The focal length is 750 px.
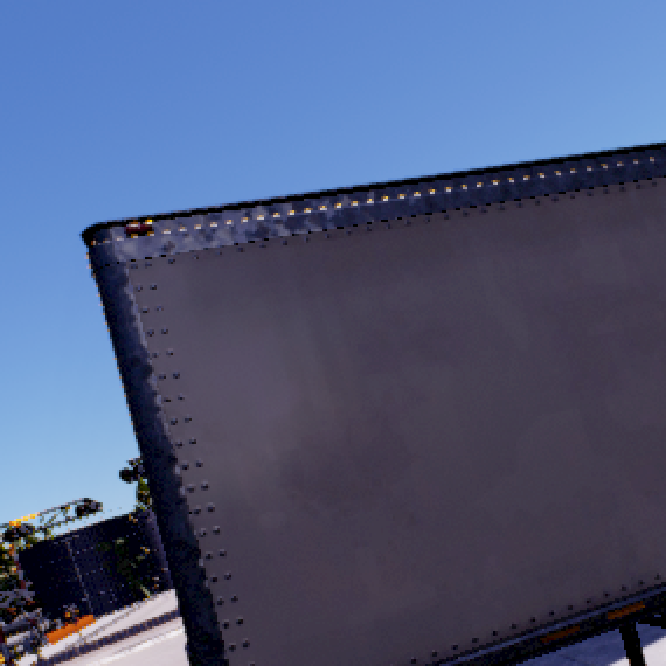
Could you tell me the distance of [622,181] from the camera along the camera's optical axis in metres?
4.72

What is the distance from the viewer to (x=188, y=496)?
3965mm

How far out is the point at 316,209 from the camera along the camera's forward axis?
4497 millimetres

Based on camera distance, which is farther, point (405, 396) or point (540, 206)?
point (540, 206)

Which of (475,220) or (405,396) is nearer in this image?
(405,396)

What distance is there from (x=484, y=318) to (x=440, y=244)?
51 cm

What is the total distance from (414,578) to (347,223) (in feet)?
6.68

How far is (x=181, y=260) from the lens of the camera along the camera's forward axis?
14.1 ft

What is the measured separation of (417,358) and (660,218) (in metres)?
1.90

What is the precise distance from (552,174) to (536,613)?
8.88 feet

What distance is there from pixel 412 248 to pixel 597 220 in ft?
4.01

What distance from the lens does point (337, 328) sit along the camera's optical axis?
4.28 m

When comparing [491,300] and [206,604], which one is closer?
[206,604]

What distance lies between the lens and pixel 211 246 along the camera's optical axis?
4321 millimetres

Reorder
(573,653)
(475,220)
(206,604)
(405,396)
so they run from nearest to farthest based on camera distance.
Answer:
1. (206,604)
2. (405,396)
3. (475,220)
4. (573,653)

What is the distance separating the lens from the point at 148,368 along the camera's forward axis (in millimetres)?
4123

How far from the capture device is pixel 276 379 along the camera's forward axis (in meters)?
4.17

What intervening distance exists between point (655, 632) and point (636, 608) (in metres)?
4.20

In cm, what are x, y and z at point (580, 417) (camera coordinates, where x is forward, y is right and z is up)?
(429, 149, -50)

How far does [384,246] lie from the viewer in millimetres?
4443

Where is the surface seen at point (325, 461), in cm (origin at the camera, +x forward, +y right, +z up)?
(408, -2, -71)

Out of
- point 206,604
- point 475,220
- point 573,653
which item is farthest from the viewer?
point 573,653

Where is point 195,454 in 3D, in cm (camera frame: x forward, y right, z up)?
(403, -69, -65)
